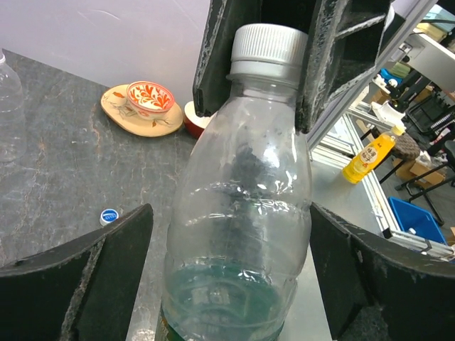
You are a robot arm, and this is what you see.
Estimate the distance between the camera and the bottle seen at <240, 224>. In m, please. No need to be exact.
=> 0.09 metres
